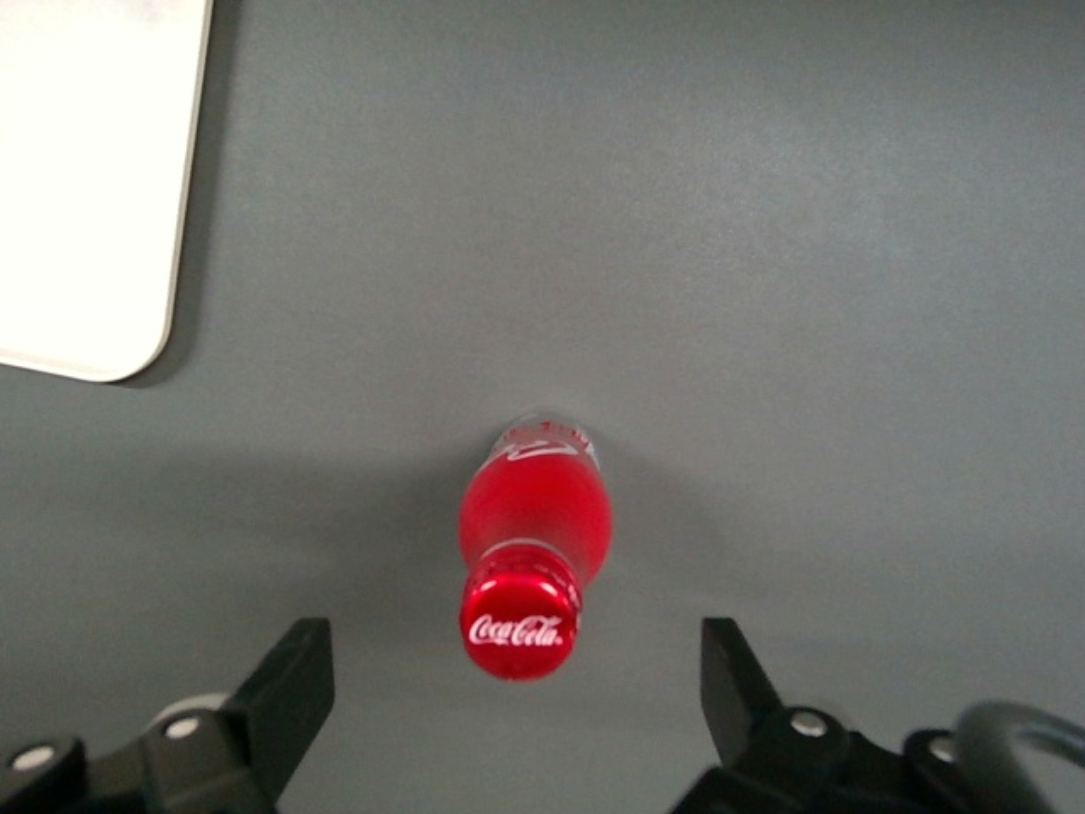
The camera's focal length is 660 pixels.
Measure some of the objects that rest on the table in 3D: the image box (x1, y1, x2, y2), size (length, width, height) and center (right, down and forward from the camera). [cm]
- red Coca-Cola bottle: [459, 414, 612, 680]; [4.3, 3.3, 18.6]; [-0.1, 2.9, 22.3] cm

